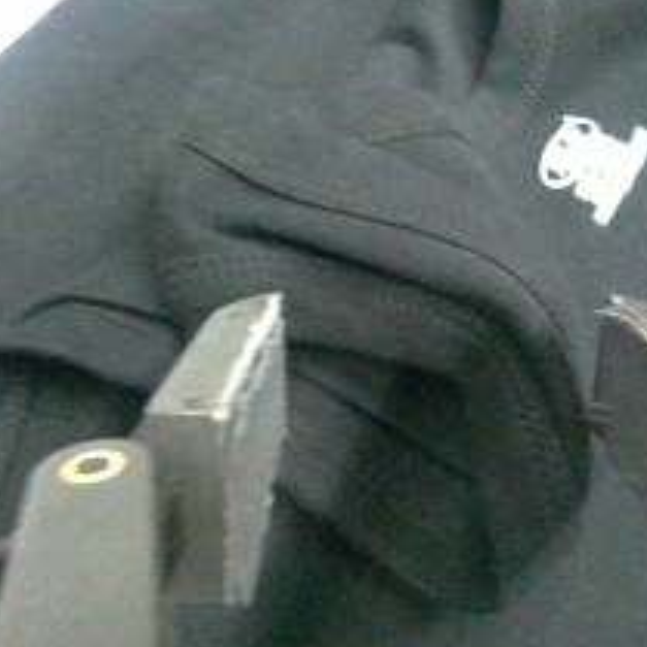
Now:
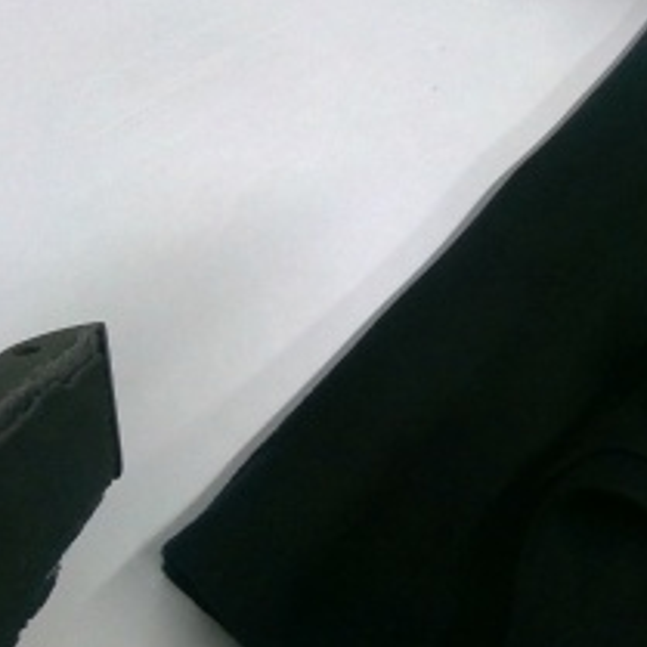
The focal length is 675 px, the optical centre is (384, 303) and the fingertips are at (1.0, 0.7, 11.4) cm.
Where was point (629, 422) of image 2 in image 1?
[109, 265]
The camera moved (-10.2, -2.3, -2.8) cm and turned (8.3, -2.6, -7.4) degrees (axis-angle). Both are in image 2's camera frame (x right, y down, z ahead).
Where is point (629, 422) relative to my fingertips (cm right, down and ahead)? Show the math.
Same point in image 1: (109, 265)
Lens distortion: small
With the camera's turn undone = (109, 265) rotated by (-8.3, 2.6, 7.4) degrees = (145, 330)
Shift in x = 145 − 629 = -484 px
Pixels from centre = 145 − 384 = -239 px
Depth = (focal length × move right − pixels from centre × move ahead) ÷ shift = (675 × (-10.2) − (-239) × (-2.8)) ÷ (-484) = (-6885 − 669.2) ÷ (-484) = -7554.2 ÷ (-484) = 15.6 cm
Right of the camera = (x − centre x) × depth ÷ focal length = (629 − 384) × 15.6 ÷ 675 = 5.7 cm
Down from the camera = (y − centre y) × depth ÷ focal length = (422 − 303) × 15.6 ÷ 675 = 2.8 cm
Offset = (right, down, depth) − fingertips = (5.7, 2.8, 15.6) − (1.0, 0.7, 11.4) = (4.7, 2.1, 4.2) cm
Between the fingers? no
